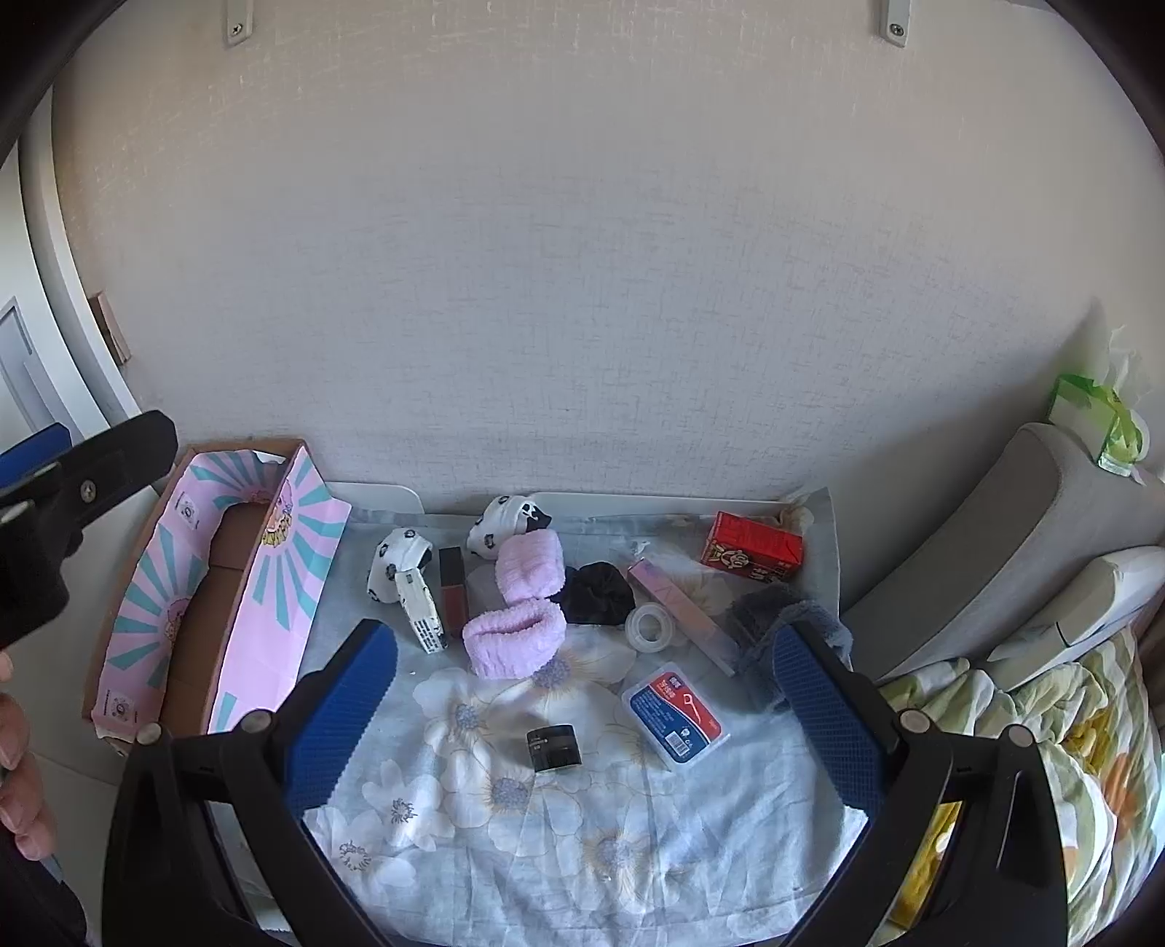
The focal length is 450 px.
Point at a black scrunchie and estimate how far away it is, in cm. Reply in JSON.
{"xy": [598, 592], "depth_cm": 35.9}
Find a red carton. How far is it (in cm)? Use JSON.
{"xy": [753, 547], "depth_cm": 38.2}
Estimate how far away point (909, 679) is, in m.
0.381
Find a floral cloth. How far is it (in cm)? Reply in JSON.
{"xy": [553, 823], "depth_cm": 25.7}
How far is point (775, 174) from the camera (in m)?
0.198
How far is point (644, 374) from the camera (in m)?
0.325
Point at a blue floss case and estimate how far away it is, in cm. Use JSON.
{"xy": [675, 713], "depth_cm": 29.2}
